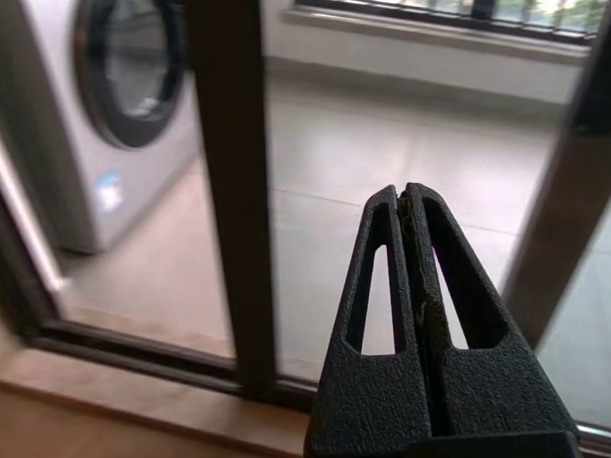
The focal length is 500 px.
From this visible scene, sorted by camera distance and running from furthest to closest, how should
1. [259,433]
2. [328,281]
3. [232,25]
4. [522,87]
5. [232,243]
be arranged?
1. [522,87]
2. [328,281]
3. [259,433]
4. [232,243]
5. [232,25]

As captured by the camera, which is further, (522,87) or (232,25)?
(522,87)

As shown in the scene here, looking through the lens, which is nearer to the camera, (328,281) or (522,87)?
(328,281)

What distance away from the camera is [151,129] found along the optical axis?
4.615 ft

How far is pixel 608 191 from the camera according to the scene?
0.580 metres

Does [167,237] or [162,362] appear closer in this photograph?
[162,362]

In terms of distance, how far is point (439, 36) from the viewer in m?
1.949

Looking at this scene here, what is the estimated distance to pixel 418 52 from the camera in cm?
201.9

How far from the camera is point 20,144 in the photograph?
1212 mm

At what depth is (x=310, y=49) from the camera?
2162mm

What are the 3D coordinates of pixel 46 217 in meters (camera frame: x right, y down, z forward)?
(-0.654, -0.032, 1.353)

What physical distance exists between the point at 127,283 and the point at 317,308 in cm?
49.6

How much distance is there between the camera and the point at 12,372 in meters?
1.117

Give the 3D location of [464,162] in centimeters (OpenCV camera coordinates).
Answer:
(57.6, -24.4, 176.2)

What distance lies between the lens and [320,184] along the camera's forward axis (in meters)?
1.663

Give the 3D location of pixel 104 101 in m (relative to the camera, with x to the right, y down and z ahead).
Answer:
(-0.459, -0.296, 1.199)

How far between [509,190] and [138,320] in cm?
121.0

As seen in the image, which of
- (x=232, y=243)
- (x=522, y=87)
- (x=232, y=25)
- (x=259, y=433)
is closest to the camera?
(x=232, y=25)

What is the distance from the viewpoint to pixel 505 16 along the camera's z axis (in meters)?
1.939

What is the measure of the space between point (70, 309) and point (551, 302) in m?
1.085

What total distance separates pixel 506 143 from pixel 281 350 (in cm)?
123.1

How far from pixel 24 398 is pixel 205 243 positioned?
0.554 meters

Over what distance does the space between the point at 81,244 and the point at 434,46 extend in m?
1.485
